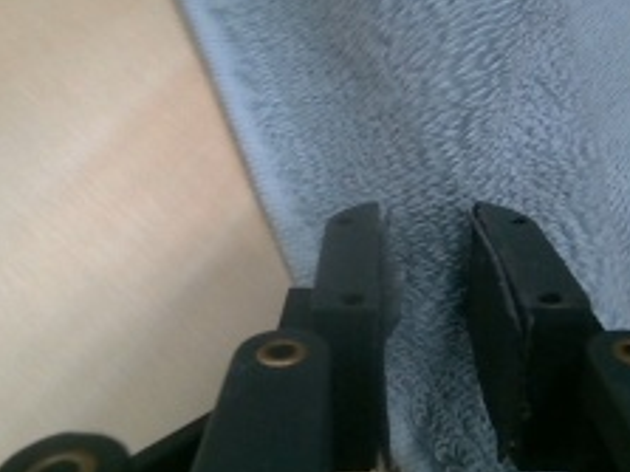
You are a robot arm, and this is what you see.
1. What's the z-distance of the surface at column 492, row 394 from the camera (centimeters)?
8.5 centimeters
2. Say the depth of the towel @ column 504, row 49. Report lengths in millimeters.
109 millimeters
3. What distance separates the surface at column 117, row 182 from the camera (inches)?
4.6 inches
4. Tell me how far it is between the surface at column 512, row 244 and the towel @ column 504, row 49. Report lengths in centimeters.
4.2 centimeters
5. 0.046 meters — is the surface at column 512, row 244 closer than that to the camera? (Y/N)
N
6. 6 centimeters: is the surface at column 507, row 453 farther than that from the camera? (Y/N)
Y
